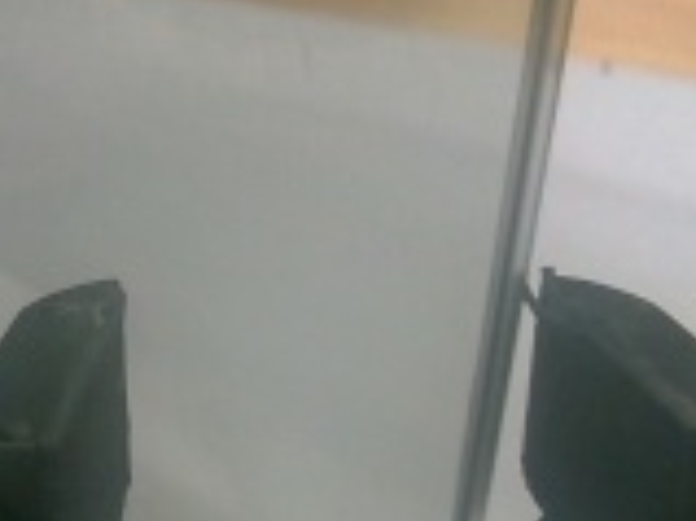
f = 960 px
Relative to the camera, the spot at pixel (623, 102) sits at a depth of 278mm.
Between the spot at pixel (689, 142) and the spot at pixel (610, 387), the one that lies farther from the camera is the spot at pixel (689, 142).
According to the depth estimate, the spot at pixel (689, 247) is 231mm from the camera.
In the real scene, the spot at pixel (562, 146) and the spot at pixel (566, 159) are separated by 6mm, point to point.
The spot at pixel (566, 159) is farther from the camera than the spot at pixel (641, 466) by 181mm.
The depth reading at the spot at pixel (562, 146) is 268mm.
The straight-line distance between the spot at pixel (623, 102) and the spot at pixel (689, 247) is 63mm.
